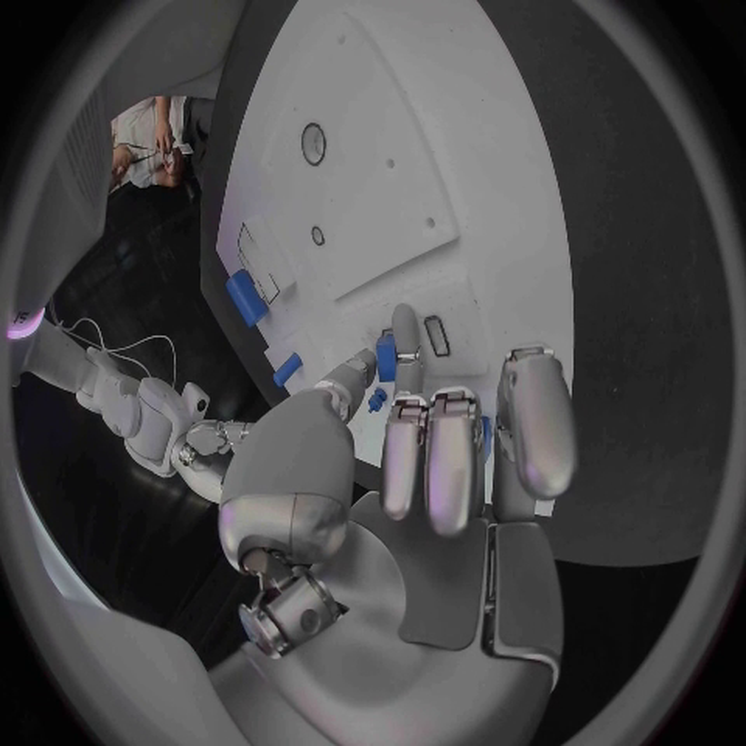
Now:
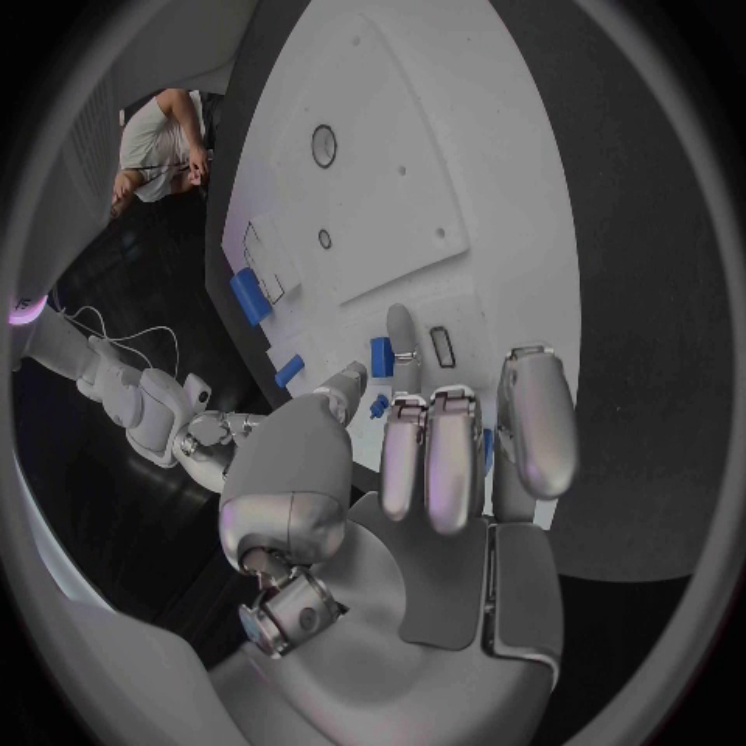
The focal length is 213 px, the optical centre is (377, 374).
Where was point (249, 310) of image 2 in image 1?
[245, 311]
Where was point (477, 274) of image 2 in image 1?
[469, 262]
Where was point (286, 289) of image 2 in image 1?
[282, 288]
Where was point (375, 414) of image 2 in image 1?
[373, 407]
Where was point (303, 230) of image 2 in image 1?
[297, 229]
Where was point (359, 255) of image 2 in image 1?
[352, 250]
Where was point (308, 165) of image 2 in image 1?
[299, 164]
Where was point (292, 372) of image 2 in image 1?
[290, 370]
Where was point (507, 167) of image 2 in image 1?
[494, 154]
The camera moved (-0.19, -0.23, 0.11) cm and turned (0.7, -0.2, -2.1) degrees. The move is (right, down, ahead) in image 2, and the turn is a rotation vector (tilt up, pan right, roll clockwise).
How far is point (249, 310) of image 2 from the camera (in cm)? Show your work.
In image 1: (245, 311)
Lens distortion: too large to triangulate
Depth ≈ 22.3 cm
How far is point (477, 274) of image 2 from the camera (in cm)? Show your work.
In image 1: (469, 262)
Lens distortion: too large to triangulate
Depth ≈ 9.3 cm
